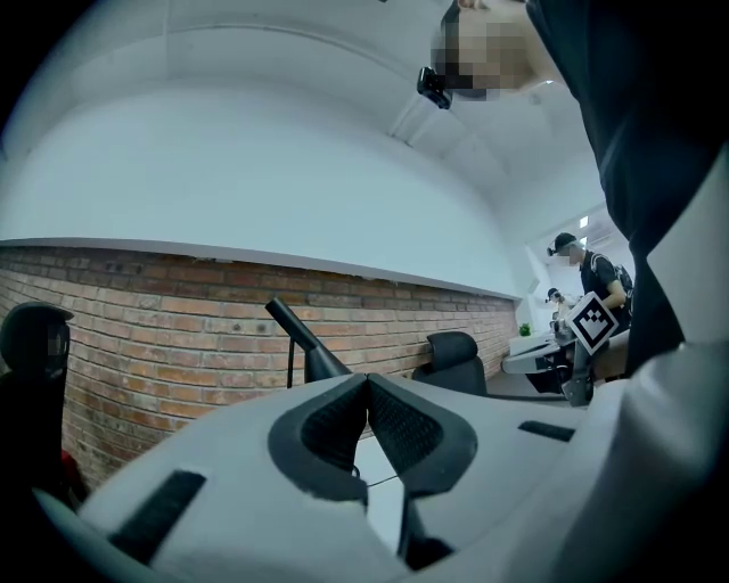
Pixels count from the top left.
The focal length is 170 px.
[request] Could you estimate how far the point at (278, 236) is from the camera?
a: 0.250 m b: 0.529 m
[reply] b
[request] Has the point at (452, 323) got more than 0.8 m of space between it and the camera?
a: No b: Yes
[reply] b
[request] Can you tell me which is farther away, the point at (220, 298) or the point at (472, 364)?
a: the point at (220, 298) b: the point at (472, 364)
[reply] b
[request] what depth is the point at (302, 353) at
a: 0.590 m b: 1.277 m c: 5.984 m d: 2.765 m
[reply] a
[request] At what distance from the camera does the point at (474, 308) appear?
a: 0.594 m b: 0.285 m c: 2.580 m d: 1.238 m
[reply] d
[request] Has the point at (502, 169) got more than 1.3 m of space between it and the camera?
a: Yes b: No
[reply] a
